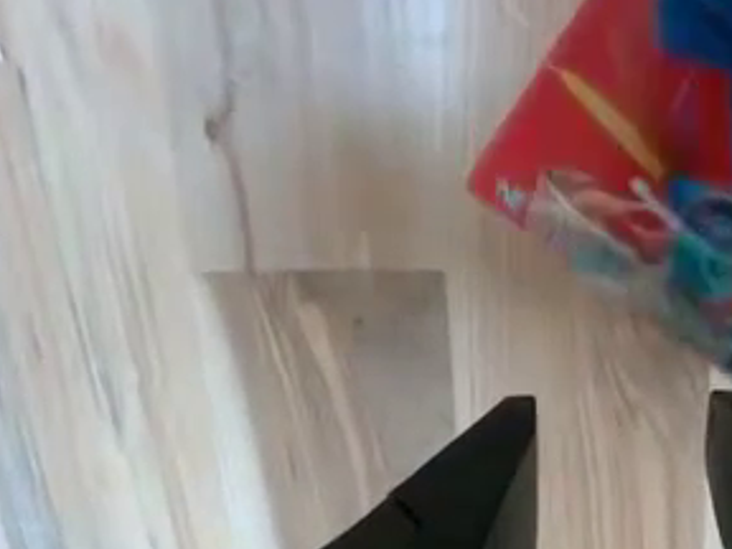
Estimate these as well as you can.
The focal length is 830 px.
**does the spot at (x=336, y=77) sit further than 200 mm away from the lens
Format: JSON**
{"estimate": false}

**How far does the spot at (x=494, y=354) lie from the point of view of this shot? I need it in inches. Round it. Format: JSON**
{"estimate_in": 5}

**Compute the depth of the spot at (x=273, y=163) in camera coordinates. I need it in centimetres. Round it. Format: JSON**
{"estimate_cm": 14}

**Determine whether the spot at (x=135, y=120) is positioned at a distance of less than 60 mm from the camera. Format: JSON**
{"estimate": false}

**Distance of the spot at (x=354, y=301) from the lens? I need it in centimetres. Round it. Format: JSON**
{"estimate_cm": 14}

